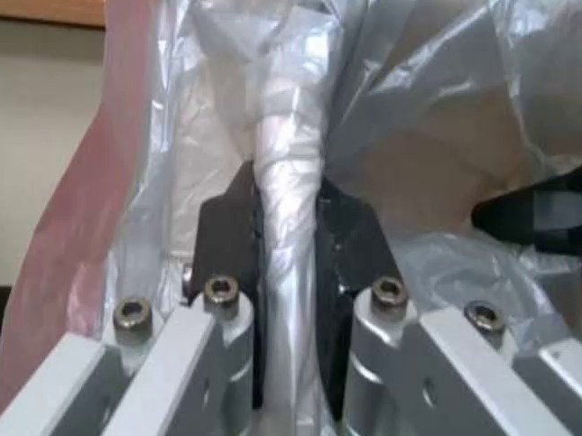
more distant: pixel [244, 329] or the trash can at [289, 199]: The trash can at [289, 199].
more distant: pixel [342, 302] or pixel [277, 125]: Pixel [277, 125].
more distant: pixel [568, 85] or pixel [81, 53]: Pixel [81, 53].
more distant: pixel [242, 147] or pixel [78, 36]: Pixel [78, 36].
est. distance the trash can at [289, 199] to pixel [244, 329]: 1.3 inches.
d(pixel [568, 85], pixel [78, 36]): 10.2 inches.
